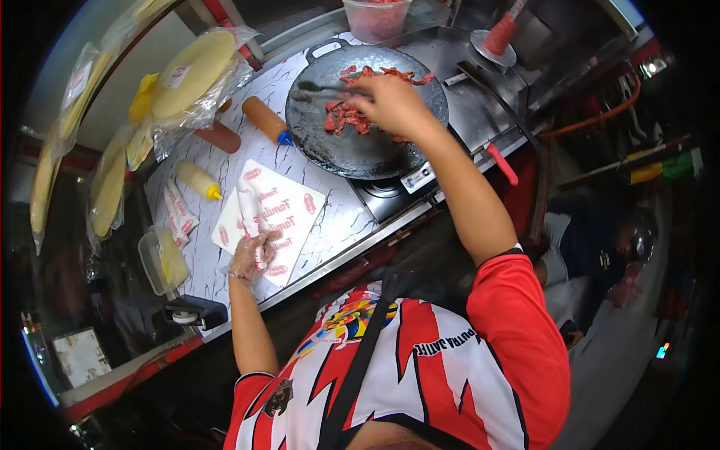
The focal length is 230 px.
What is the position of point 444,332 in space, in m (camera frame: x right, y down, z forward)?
(0.114, 0.137, 0.266)

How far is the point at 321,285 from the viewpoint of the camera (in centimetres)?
103.9

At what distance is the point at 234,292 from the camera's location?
0.458m

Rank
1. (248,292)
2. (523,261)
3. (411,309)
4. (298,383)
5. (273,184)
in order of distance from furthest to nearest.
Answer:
1. (273,184)
2. (248,292)
3. (411,309)
4. (523,261)
5. (298,383)

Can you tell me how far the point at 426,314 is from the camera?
329 millimetres

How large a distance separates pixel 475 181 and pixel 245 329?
1.665 feet

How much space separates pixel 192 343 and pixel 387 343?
65.1cm

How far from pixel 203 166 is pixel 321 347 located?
0.615 metres

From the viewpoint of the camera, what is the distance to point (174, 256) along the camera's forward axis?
562mm

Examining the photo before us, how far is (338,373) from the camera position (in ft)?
0.815

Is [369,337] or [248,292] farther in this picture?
[248,292]

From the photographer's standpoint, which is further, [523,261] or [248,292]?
[248,292]

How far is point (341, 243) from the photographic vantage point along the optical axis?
1.807ft

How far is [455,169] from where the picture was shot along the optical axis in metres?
0.285

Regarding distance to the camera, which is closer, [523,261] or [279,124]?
[523,261]

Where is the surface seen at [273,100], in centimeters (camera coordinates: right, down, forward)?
(-24.7, -37.5, 57.0)

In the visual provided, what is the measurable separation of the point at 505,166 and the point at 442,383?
21.39 inches

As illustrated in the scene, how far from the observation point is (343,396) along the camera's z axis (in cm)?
21.0

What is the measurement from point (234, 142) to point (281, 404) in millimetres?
616

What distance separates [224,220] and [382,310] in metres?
0.478

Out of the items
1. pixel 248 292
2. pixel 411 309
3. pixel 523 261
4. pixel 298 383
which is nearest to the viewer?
pixel 298 383

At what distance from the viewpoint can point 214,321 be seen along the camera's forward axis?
499mm

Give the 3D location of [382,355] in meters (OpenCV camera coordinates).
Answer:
(0.032, 0.163, 0.263)
